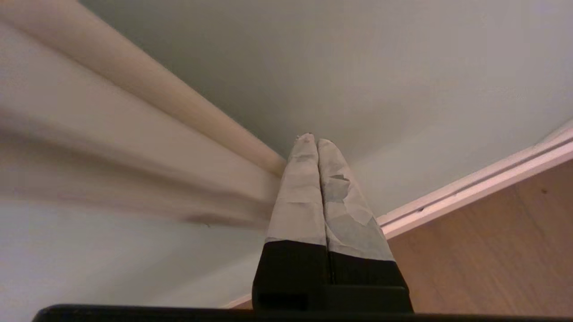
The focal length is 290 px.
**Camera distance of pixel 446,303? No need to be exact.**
roughly 68 cm

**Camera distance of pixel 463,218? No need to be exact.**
roughly 74 cm

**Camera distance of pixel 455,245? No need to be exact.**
roughly 72 cm

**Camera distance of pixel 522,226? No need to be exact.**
roughly 70 cm

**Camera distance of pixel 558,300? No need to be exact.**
roughly 63 cm

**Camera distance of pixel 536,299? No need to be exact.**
roughly 64 cm

